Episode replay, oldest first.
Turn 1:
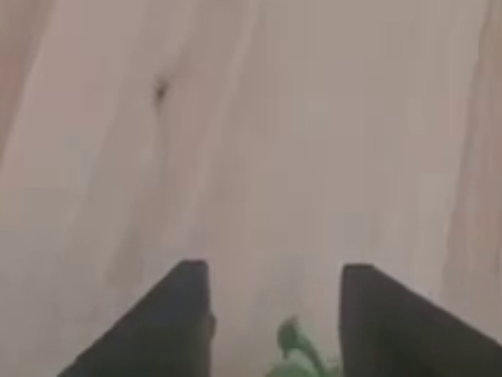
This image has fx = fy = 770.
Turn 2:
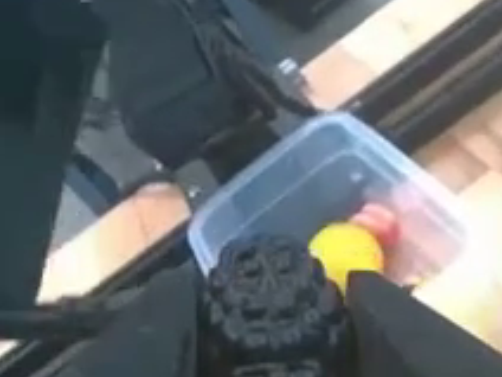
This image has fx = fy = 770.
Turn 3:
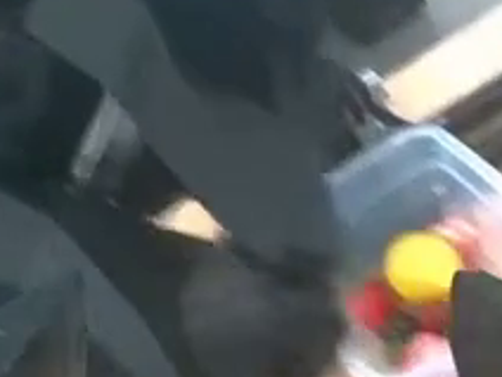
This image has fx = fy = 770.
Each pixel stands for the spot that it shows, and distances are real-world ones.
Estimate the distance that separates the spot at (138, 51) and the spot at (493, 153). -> Around 45.7 cm.
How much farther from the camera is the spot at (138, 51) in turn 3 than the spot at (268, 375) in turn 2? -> 3.7 cm.
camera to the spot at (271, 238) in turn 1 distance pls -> Around 15.6 cm.
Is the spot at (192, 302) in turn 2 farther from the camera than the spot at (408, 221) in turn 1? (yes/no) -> No.
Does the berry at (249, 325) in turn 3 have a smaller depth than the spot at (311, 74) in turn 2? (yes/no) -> Yes.
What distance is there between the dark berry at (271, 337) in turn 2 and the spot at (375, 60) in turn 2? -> Around 57.0 cm.
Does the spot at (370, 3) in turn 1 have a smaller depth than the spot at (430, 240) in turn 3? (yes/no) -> Yes.
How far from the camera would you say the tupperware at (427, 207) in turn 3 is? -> Around 52.7 cm.
